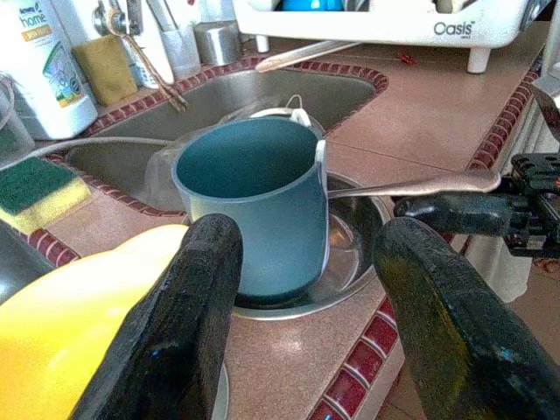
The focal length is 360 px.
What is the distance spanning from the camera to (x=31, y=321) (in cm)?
17.7

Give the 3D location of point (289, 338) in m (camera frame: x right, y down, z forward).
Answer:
(0.003, 0.075, 0.201)

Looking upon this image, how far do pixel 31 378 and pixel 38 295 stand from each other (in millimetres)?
40

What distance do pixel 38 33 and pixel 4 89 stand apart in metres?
0.078

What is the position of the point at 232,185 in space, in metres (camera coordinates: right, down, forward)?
(-0.033, -0.014, 0.232)

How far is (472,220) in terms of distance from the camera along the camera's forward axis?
0.680 feet

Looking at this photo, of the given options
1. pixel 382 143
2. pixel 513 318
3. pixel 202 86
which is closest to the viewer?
pixel 513 318

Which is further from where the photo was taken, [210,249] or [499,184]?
[499,184]

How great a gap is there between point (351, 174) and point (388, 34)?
29.4 centimetres

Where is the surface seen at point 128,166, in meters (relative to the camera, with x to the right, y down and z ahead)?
(-0.237, -0.061, 0.539)

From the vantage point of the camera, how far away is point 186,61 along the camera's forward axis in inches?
24.53

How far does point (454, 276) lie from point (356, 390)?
0.134 m

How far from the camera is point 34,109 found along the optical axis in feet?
1.461

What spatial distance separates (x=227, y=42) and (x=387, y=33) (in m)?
0.301

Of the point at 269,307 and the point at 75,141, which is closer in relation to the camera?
the point at 269,307

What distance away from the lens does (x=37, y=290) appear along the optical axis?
18.1cm

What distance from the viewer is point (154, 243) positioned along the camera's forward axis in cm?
19.3

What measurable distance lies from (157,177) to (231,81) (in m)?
0.266

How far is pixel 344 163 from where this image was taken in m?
0.340

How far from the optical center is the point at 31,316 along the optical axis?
0.582ft

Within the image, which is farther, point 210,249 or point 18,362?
point 18,362

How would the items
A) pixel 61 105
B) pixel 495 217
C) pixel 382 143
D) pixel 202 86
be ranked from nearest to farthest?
1. pixel 495 217
2. pixel 382 143
3. pixel 61 105
4. pixel 202 86

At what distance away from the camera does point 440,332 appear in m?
0.068
